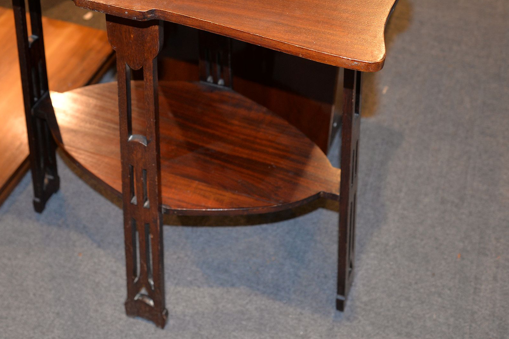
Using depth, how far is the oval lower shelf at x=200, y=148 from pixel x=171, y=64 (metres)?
0.42 m
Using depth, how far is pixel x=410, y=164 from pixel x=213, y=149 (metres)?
0.56 m
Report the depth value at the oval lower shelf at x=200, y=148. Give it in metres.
1.94 m
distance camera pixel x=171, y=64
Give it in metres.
2.32 m
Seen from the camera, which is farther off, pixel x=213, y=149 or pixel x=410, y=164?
pixel x=410, y=164
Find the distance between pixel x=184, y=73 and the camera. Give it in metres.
2.32 m
